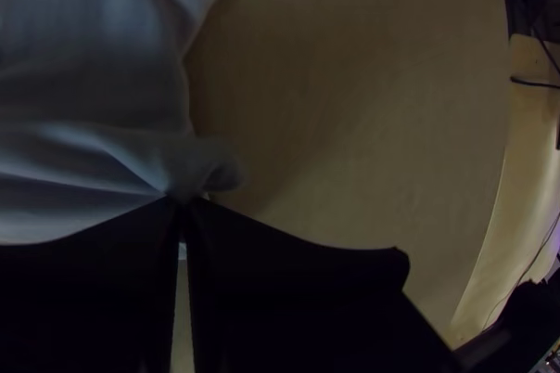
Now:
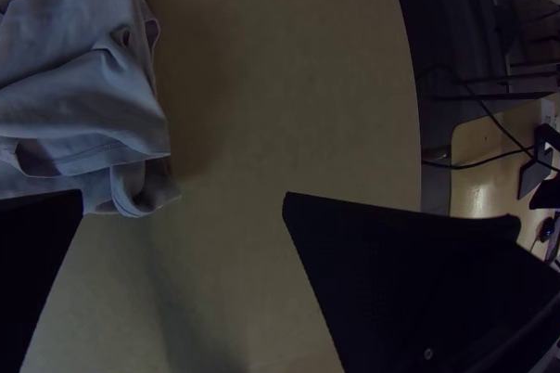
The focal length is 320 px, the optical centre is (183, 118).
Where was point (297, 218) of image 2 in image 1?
on the gripper
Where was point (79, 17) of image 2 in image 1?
out of view
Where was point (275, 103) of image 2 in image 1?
out of view
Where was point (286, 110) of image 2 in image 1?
out of view
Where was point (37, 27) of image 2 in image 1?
out of view
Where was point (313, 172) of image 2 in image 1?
out of view
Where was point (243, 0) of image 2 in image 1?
out of view
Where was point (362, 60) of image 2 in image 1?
out of view
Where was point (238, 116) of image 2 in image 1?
out of view
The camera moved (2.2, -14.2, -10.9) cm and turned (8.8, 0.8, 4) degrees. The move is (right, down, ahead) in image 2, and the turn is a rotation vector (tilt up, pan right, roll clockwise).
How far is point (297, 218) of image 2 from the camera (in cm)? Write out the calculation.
Match in image 1: it moves with the camera, so can't triangulate
Depth: about 9.6 cm
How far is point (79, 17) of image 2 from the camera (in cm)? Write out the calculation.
Match in image 1: out of view, so can't triangulate
Depth: about 26.2 cm
